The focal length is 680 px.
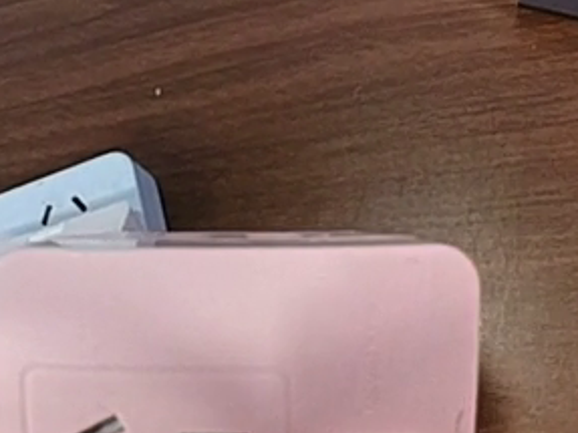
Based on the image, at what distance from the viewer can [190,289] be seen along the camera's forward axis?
7.6 centimetres

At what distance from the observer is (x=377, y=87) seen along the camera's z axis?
0.815 feet

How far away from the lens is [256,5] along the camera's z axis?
0.268 m

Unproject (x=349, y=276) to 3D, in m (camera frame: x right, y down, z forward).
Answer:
(0.007, 0.007, 0.077)

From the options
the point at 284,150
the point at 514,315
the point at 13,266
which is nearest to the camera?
the point at 13,266

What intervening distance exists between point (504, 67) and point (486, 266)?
0.073 meters

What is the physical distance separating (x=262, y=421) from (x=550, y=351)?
0.167 meters

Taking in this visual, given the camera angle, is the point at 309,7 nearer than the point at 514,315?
No

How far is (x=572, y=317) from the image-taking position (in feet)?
0.706

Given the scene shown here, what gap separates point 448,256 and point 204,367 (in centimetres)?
3.1

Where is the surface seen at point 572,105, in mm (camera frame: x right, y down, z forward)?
(103, -38, 230)

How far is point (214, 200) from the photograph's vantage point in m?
0.252

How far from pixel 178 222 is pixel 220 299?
0.593ft

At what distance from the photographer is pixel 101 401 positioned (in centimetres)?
7.5

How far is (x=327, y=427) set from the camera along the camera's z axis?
0.251 ft

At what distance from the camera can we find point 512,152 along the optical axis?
23.2 cm

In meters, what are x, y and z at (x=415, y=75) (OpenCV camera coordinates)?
(0.047, -0.051, 0.246)

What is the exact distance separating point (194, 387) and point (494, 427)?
0.166 meters

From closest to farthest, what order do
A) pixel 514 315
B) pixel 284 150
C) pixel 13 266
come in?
pixel 13 266 → pixel 514 315 → pixel 284 150

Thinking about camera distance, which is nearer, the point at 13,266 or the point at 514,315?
the point at 13,266

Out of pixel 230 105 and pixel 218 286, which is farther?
pixel 230 105

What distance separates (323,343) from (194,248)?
0.71 inches

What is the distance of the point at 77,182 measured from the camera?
23.5 cm
